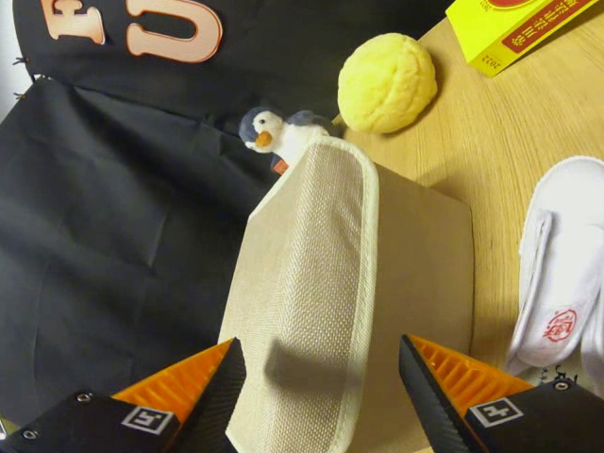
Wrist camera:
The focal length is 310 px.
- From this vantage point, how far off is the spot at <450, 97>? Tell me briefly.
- About 338 mm.
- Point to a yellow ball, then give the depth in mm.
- <385, 84>, 332 mm
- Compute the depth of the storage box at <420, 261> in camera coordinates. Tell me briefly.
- Roughly 196 mm from the viewpoint.
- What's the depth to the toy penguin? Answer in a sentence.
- That's 572 mm.
